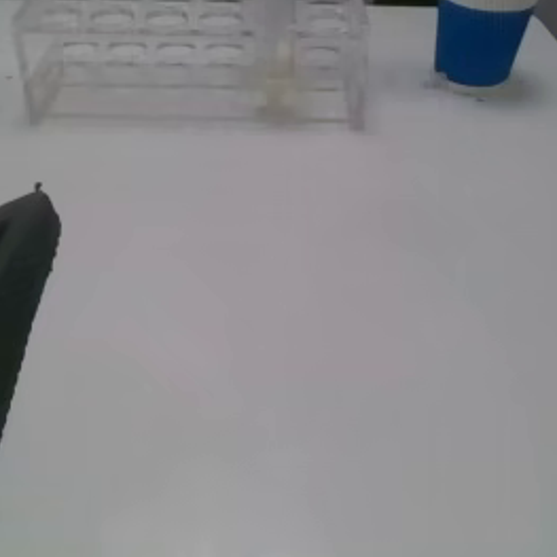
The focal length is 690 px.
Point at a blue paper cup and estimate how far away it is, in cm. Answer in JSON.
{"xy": [486, 5], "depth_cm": 48.7}
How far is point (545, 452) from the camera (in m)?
0.287
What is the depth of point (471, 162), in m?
0.460
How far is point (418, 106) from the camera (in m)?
0.518
